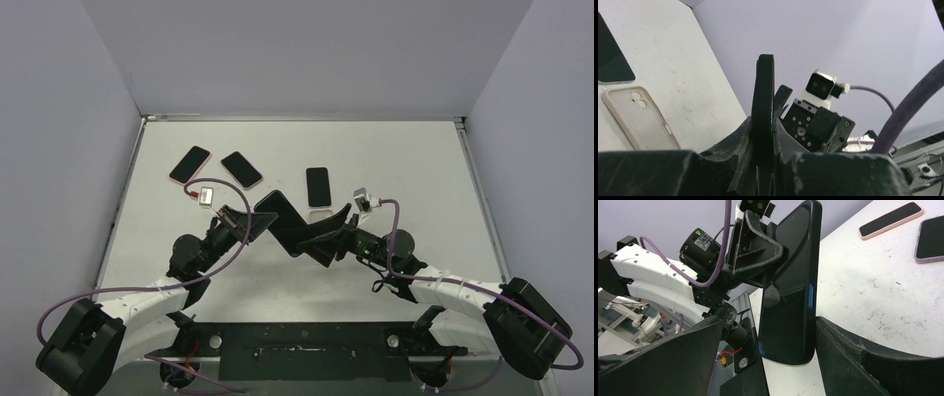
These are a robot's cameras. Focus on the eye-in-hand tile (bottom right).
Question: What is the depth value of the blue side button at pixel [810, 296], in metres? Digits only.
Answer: 0.137

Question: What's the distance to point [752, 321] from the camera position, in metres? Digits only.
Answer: 0.593

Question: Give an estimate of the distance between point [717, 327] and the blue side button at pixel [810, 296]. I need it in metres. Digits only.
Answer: 0.077

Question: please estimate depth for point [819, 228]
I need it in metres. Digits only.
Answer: 0.152

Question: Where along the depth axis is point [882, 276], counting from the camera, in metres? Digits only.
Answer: 0.395

